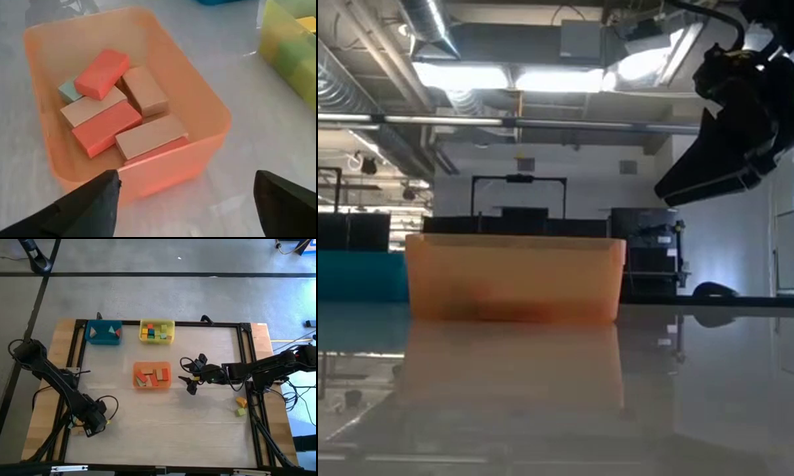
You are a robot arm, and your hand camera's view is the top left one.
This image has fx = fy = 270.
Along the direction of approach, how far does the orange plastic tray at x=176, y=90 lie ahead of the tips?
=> 16.5 centimetres.
